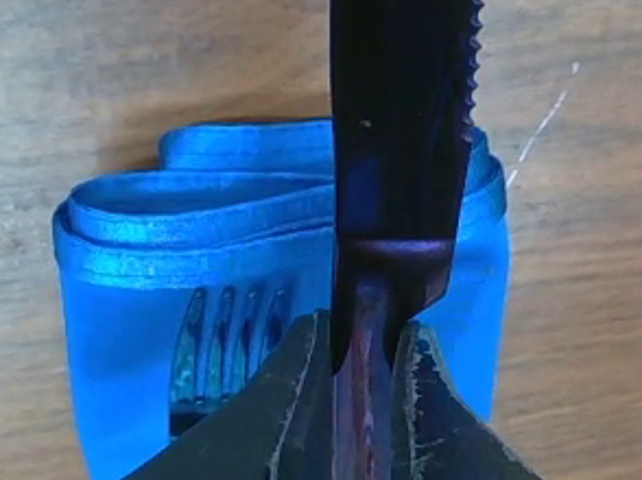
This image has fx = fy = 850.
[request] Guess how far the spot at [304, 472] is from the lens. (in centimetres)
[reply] 9.8
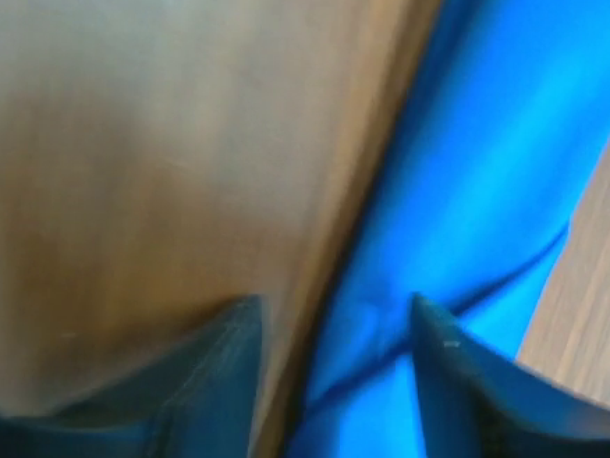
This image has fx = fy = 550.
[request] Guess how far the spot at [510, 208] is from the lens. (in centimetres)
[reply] 16.5
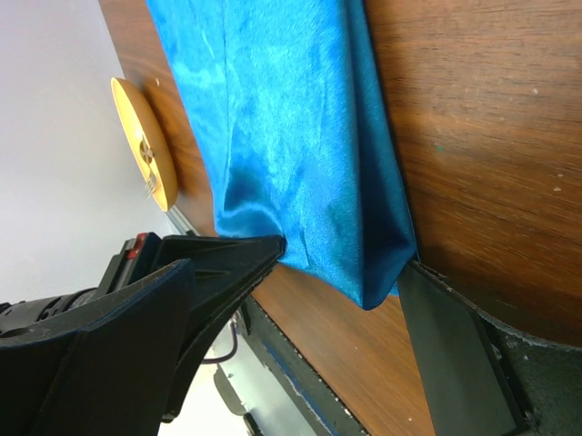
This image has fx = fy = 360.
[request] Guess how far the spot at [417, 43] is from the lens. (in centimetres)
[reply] 10.8
